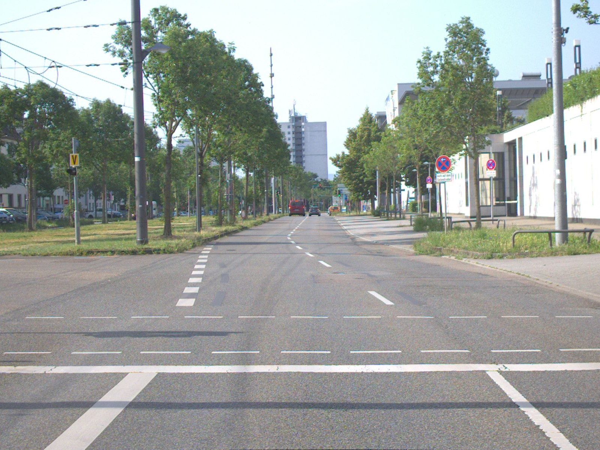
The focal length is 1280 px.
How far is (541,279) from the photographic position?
2630 cm

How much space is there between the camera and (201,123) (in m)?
51.8

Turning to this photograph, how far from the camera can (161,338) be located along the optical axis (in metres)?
14.6

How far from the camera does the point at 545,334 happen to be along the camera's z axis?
15062 mm

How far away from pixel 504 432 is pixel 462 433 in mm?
296

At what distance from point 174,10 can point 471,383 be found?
40728mm

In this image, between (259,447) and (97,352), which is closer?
(259,447)

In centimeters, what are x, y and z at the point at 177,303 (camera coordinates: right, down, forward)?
(-189, 121, 1996)

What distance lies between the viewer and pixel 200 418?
9.12 meters

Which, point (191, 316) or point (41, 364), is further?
point (191, 316)

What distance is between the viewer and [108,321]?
55.3ft

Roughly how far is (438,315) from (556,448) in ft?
32.2

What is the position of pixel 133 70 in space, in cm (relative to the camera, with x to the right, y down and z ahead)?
(-623, -574, 4810)

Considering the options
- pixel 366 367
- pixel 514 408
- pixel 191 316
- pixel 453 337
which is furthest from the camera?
pixel 191 316

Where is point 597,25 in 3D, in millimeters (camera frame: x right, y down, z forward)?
(4529, -3021, 19486)

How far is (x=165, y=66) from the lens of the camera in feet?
154

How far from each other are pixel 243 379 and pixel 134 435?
273 centimetres

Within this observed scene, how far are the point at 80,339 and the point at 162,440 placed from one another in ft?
20.6

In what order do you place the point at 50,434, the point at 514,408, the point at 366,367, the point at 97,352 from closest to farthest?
the point at 50,434, the point at 514,408, the point at 366,367, the point at 97,352

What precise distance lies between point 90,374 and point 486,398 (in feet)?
12.1

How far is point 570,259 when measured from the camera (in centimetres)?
3188

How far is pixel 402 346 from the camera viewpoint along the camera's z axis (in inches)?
543

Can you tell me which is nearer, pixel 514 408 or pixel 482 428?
pixel 482 428
